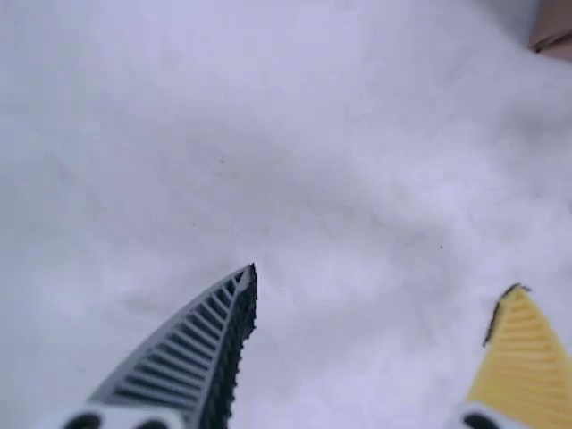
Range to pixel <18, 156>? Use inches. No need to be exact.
5
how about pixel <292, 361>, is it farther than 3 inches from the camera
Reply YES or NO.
YES
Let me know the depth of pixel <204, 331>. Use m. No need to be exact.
0.10
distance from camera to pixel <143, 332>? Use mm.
137
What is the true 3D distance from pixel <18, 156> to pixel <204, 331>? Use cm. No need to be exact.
8
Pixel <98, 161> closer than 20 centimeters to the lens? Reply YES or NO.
YES
